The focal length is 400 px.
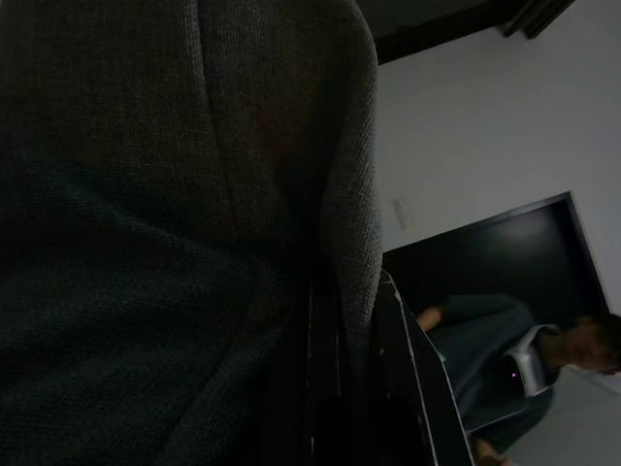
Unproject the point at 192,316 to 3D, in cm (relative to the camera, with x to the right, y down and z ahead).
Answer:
(-2.6, 1.9, 8.8)

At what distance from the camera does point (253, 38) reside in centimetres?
9.5

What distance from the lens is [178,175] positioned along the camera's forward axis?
0.090 m

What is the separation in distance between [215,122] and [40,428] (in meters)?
0.069

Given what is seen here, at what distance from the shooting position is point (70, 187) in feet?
0.283

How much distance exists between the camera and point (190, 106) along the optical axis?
0.089 meters

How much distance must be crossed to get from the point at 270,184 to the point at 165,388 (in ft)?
0.165

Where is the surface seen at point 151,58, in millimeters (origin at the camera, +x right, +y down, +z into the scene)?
(-35, -38, 88)

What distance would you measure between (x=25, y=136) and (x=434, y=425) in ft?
0.325

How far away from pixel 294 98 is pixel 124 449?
8.3cm

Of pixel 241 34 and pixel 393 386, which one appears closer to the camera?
pixel 393 386

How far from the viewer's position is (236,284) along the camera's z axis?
0.092 m

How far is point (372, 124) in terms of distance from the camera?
8.4 cm

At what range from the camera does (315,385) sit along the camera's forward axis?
65mm

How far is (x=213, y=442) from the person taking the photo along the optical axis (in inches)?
2.82

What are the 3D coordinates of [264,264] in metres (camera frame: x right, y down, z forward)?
(-0.011, 0.008, 0.097)

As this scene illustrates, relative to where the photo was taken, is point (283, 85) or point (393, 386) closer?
point (393, 386)

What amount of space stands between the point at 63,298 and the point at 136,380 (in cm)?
2.2

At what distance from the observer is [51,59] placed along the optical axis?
86 mm
